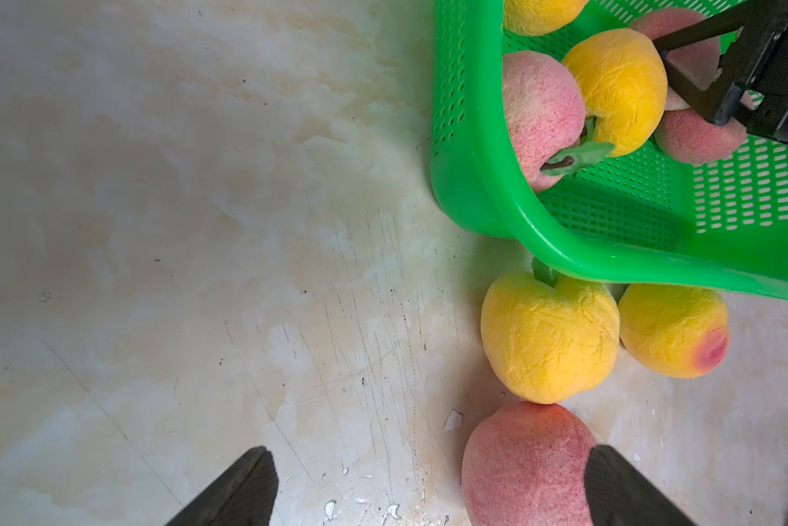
1. Is the pink-blushed toy peach at x=527, y=451 right of the gripper or left of it?
right
2. how far left-right is the green basket at x=648, y=218 relative to the hand
Report lengths in cm.
right: 21.2 cm
3. Going 10 cm along the direction the fingers point: short of the pink-blushed toy peach at x=527, y=451 still? (Y/N)
N
4. Tell me the along-axis distance from the gripper's tips to the green basket at x=648, y=218. Report lengths in cm.
26.2 cm
5. So if I just push forward from here, do I pass within 3 cm of the wrinkled yellow-orange peach at x=548, y=330? (Y/N)
N
6. How much does the wrist need to advance for the fingertips to be even with the wrinkled yellow-orange peach at x=548, y=330, in cm?
8.3 cm
